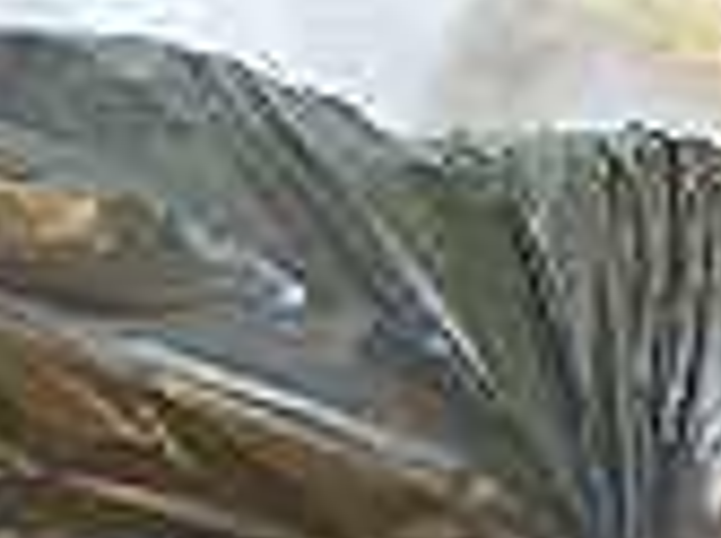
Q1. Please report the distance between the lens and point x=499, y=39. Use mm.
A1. 889

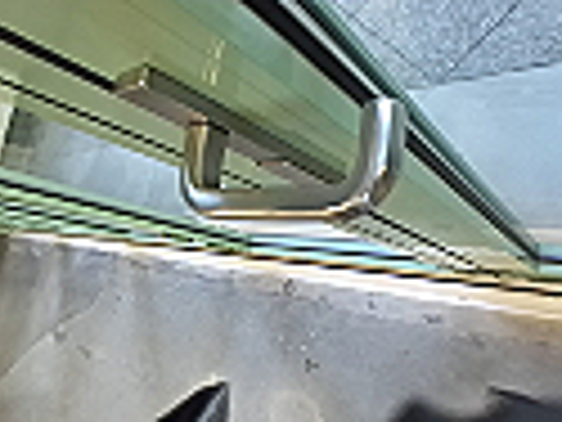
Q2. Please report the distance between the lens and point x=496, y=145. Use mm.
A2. 1162

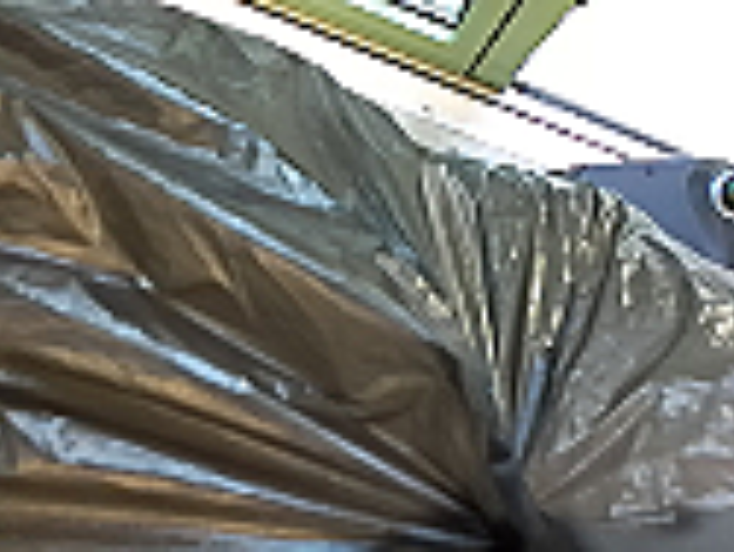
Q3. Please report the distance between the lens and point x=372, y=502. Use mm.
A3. 124

